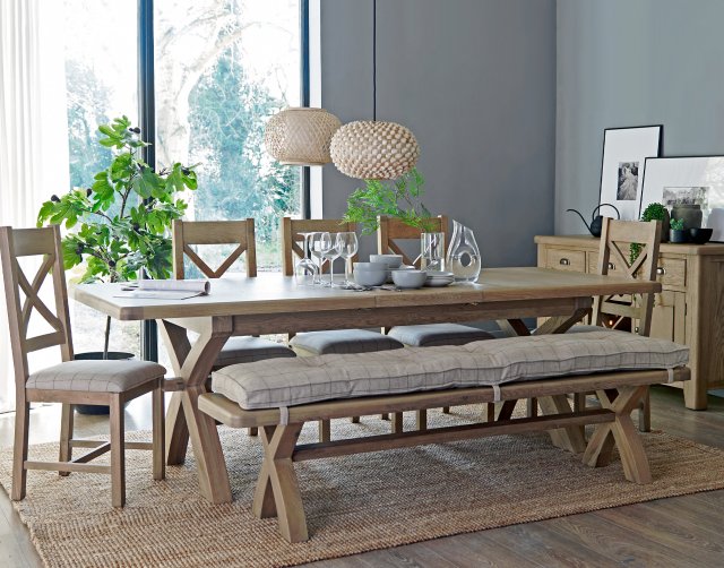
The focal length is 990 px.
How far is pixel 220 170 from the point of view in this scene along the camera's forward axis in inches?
236

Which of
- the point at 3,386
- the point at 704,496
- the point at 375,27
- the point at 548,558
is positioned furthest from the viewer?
the point at 375,27

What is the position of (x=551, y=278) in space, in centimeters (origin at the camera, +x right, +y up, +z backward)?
(79, 2, -413)

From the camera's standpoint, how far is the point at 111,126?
5.29 metres

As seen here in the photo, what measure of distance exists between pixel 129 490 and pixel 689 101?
3.84 m

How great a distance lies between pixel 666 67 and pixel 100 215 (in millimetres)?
3345

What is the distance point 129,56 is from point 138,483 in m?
2.90

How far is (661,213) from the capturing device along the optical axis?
5203 mm

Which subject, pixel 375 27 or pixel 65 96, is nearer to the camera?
pixel 65 96

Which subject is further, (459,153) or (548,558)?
(459,153)

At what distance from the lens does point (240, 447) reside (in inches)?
164

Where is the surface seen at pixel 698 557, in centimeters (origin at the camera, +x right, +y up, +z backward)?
(99, -80, -292)

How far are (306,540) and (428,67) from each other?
408 centimetres

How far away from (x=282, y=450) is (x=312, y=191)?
334 centimetres

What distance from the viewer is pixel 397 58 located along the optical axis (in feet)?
20.6

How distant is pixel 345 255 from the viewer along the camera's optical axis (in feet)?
12.6

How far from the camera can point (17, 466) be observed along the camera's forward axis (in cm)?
346

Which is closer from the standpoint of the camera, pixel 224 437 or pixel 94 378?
pixel 94 378

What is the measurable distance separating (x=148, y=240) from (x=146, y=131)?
0.93 m

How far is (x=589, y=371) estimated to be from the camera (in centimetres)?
351

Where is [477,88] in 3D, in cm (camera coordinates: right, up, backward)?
(77, 130, -660)

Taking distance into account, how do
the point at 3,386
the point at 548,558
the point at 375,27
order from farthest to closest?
1. the point at 375,27
2. the point at 3,386
3. the point at 548,558

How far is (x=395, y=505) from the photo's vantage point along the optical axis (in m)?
3.37
